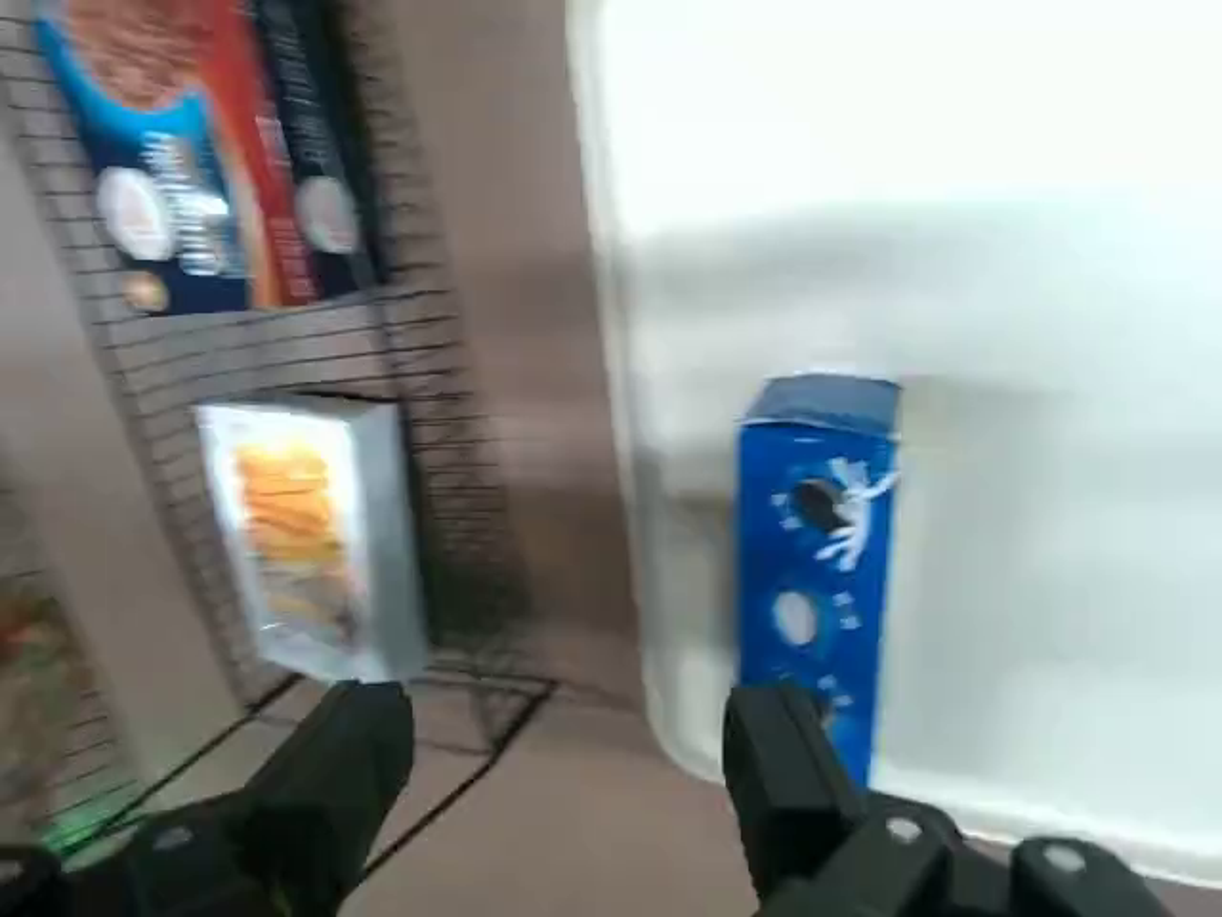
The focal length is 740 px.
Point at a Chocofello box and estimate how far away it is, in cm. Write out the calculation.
Position in the image: (816, 438)
Edges: (739, 575), (884, 581)
Size in the image = sqrt((884 - 739)^2 + (581 - 575)^2) = 145 px
Real size: about 5.0 cm
Depth = focal length * real size / size in the image = 740 * 5.0 / 145 = 25.5 cm
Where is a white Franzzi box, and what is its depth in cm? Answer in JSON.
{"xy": [308, 486], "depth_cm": 36.2}
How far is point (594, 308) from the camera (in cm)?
32.3
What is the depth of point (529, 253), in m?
0.33
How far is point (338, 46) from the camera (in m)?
0.31
